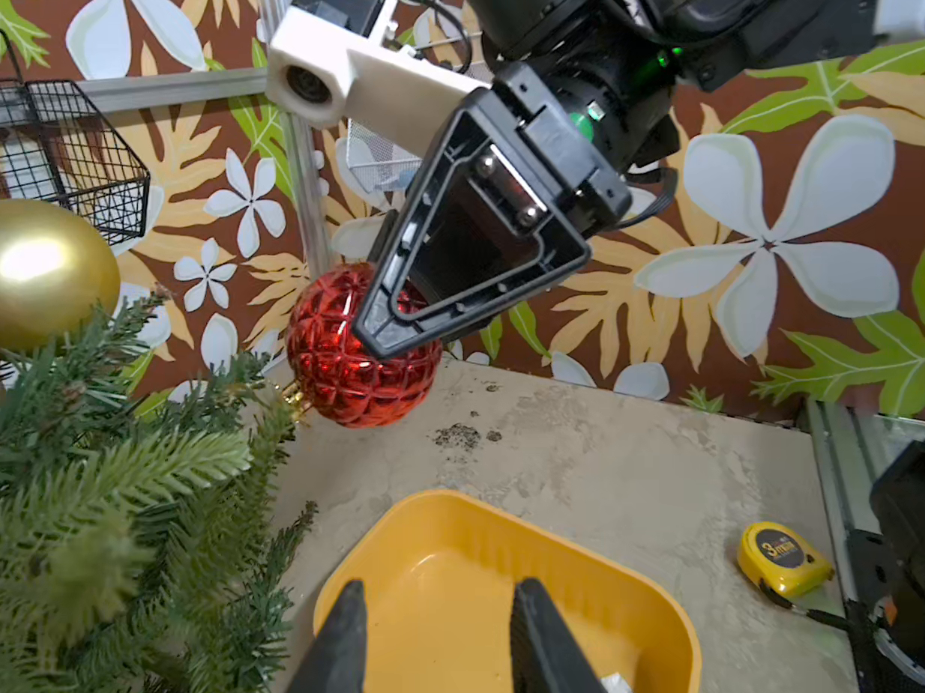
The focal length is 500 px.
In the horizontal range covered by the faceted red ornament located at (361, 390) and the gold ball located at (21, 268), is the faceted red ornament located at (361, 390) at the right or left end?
right
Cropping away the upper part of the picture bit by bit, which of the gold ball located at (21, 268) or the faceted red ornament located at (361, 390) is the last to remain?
the faceted red ornament
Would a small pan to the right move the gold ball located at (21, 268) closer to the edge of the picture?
yes
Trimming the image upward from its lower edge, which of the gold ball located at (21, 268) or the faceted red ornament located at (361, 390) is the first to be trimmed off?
the faceted red ornament
